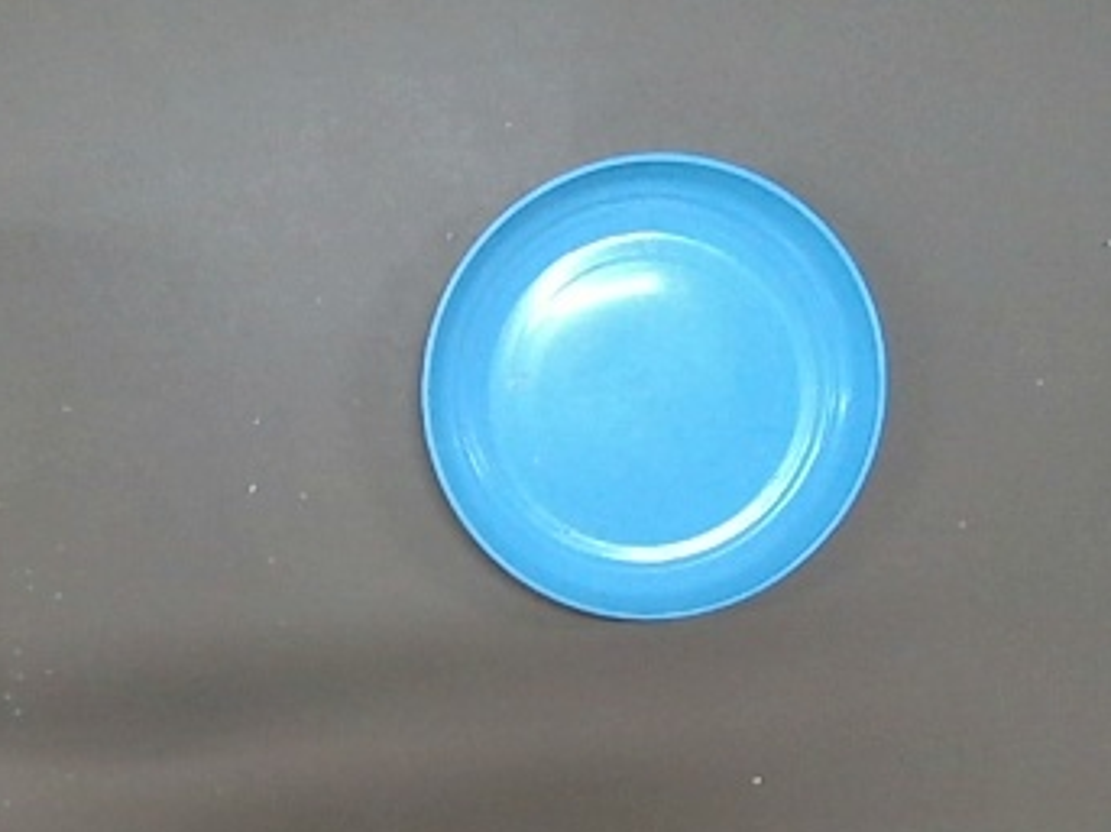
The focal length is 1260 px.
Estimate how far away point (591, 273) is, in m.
0.548
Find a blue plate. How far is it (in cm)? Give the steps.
Position in the image: (655, 344)
Edge pixels: (655, 157), (655, 616)
Apparent size = 616 − 157 = 459 px
True size ≈ 19.9 cm
Distance from the camera = focal length × true size / apparent size = 1260 × 19.9 / 459 = 54.6 cm
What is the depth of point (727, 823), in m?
0.590
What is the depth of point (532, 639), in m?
0.579
